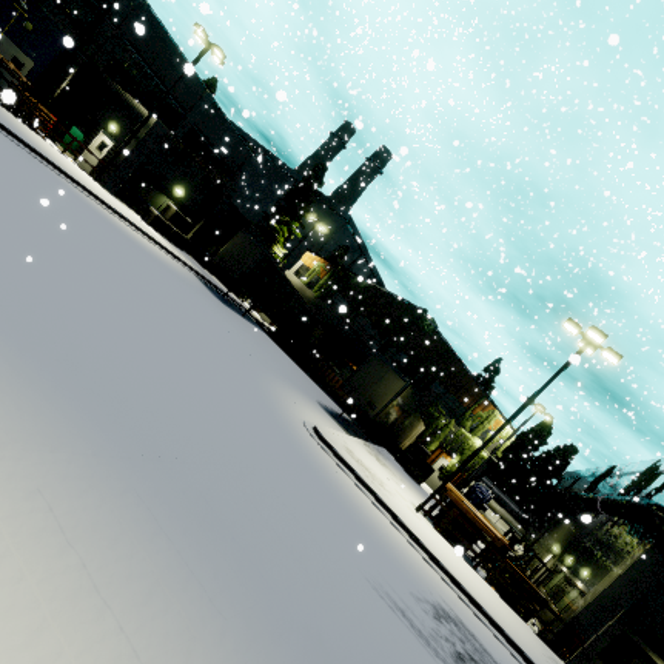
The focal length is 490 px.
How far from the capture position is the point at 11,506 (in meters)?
3.88

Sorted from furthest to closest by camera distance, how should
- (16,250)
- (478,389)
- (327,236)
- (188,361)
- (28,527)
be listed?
(327,236)
(478,389)
(188,361)
(16,250)
(28,527)

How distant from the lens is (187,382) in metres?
10.9

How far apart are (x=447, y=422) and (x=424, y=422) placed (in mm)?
2852

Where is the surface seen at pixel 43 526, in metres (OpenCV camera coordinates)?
(-2.52, 1.70, 3.99)

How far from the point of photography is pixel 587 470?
47831 millimetres

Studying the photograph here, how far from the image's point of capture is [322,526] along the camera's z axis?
10003 mm

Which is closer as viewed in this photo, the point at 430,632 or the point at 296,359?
the point at 430,632

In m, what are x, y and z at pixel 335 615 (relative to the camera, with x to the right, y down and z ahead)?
(0.04, 4.25, 6.99)

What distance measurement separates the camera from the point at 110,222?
71.1ft

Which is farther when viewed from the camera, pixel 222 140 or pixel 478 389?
pixel 222 140

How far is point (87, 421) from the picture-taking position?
19.8 ft

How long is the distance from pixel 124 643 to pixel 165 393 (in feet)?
19.5

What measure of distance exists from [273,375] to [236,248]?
11.8m

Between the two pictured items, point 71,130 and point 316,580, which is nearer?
point 316,580

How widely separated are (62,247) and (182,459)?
7681mm

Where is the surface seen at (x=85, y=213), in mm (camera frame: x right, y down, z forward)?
(-9467, -4452, 18742)

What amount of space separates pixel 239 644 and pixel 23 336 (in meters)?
4.98

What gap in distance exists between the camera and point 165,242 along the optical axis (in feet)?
101

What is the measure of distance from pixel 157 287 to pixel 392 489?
1220 cm

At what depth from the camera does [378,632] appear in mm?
7695

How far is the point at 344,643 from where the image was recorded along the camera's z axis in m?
6.49

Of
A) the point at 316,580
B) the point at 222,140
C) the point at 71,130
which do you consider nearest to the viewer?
the point at 316,580
